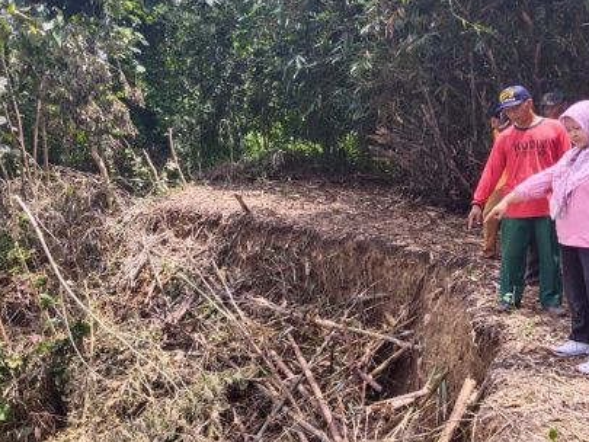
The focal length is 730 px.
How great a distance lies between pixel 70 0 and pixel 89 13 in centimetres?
21

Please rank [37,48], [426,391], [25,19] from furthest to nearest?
1. [37,48]
2. [25,19]
3. [426,391]

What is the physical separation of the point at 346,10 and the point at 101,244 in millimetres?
4089

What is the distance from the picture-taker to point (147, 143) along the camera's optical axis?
1058cm

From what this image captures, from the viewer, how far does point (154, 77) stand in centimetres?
1067

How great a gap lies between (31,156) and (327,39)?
3.72m

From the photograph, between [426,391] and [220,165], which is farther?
[220,165]

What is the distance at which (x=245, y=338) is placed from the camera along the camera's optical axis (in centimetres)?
557

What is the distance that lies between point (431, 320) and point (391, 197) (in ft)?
10.5

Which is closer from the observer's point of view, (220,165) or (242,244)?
(242,244)

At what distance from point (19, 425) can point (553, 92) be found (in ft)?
16.8

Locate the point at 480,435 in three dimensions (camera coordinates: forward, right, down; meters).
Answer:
(3.52, 0.93, 1.07)

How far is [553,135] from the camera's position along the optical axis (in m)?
4.76

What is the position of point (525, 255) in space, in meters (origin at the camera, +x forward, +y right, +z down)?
(4.66, 1.50, 0.22)

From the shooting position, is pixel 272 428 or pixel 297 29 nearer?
pixel 272 428

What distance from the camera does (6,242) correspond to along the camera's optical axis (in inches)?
282

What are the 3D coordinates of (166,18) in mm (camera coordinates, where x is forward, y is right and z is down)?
(10584, -1791, -2833)

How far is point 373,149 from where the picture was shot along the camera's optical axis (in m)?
8.51

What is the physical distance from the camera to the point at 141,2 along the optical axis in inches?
270

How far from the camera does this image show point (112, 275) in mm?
6968

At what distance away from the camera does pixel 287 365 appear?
5.28m

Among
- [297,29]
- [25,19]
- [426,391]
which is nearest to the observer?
[426,391]

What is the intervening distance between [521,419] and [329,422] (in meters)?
1.37
